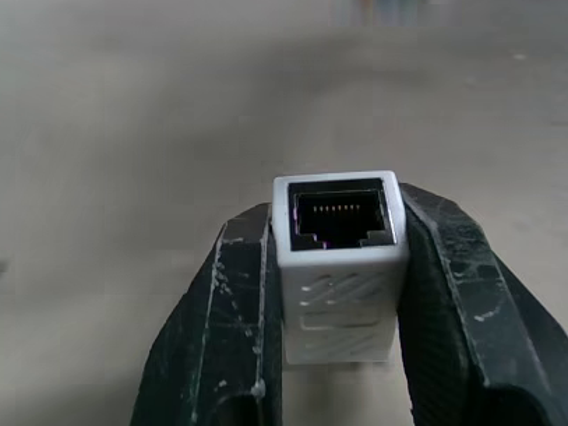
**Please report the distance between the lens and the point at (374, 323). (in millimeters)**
93 mm, roughly.

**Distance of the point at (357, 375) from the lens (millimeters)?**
Somewhere near 104 mm.

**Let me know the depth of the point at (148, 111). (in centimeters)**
The camera is 16.7 cm from the point at (148, 111).

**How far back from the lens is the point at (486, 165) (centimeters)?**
That's 14.9 cm.

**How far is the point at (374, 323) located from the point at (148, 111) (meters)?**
Roughly 0.106 m in a straight line.

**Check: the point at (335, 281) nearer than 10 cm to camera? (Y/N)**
Y

